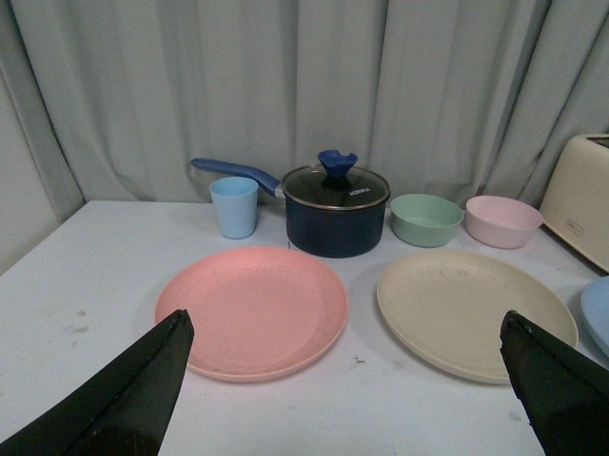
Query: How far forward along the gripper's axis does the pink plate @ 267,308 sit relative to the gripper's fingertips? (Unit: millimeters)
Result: Estimated 292 mm.
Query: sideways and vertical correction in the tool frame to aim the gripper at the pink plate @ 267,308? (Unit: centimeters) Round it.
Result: You'd move 5 cm left and 25 cm down.
